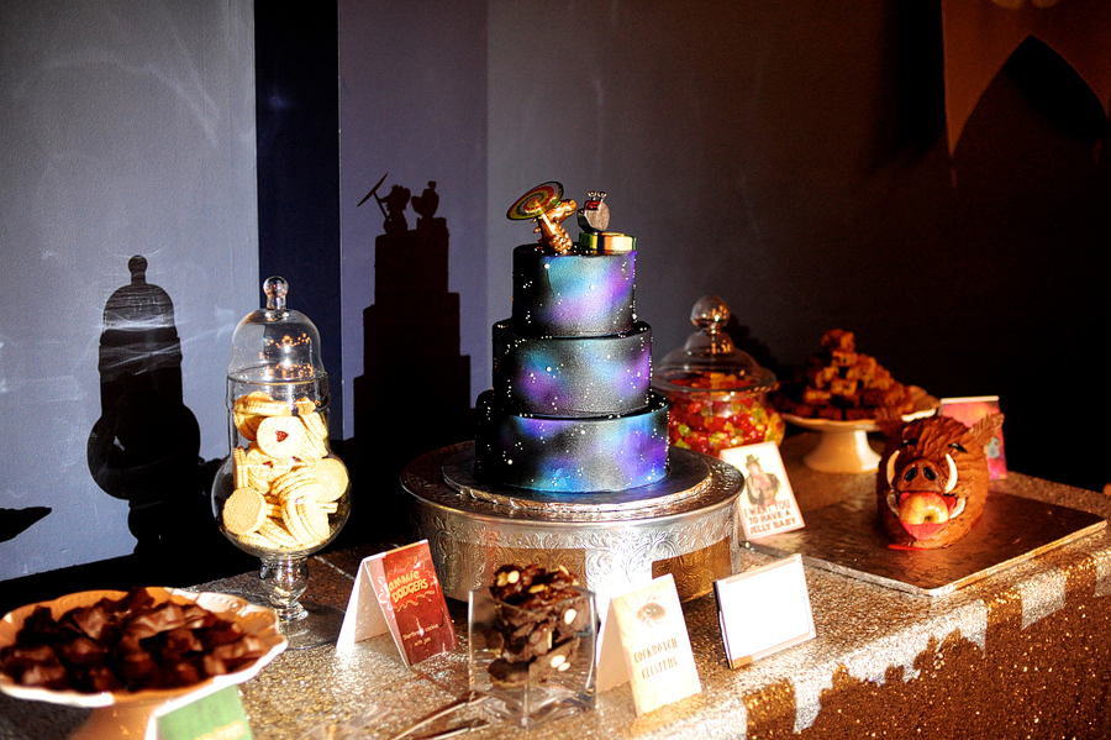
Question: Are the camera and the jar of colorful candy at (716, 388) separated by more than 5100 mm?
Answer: No.

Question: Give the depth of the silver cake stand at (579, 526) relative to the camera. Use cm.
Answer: 184.3

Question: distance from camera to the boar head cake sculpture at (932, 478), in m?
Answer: 2.164

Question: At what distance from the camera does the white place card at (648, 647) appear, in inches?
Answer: 68.5

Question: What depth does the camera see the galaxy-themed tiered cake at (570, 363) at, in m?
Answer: 1.906

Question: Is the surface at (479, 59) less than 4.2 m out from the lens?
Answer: Yes.

